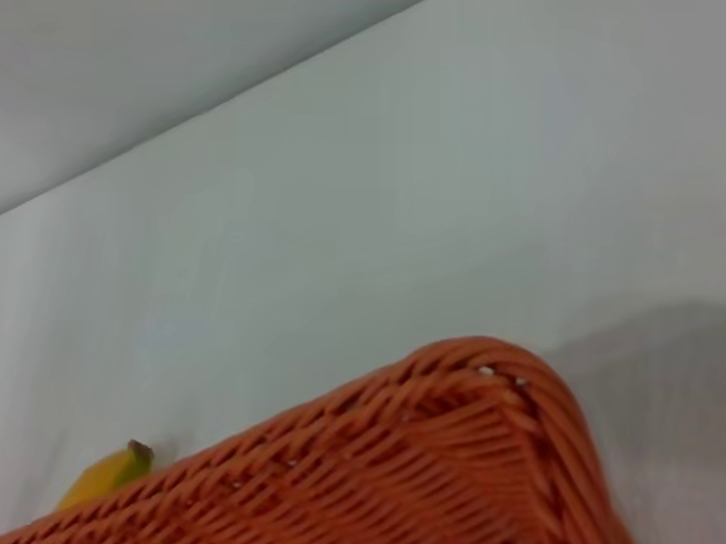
### What's the camera depth reading for point <280, 367>? [mm] Leave out the unit.
428

### What's the camera's distance to point <277, 362>? [mm] Leave out the unit.
431

### Along the viewing direction, how far away is point <192, 232>? [mm] Leave out the unit.
517

### Along the viewing direction, how far away is point <303, 55>? [mm] Leave out the unit.
499

### distance from camera to point <466, 205>? [mm] Leave out the unit.
382

### How far is point <312, 389> from me, looking through this camera? [mm] Leave out the unit.
408

### Let me check the distance from point <312, 389> to point <192, 232>. [mm] Leave out the unit.
147

### Please report the distance between the lens and point <445, 122>. [mm] Leave out the unit.
407

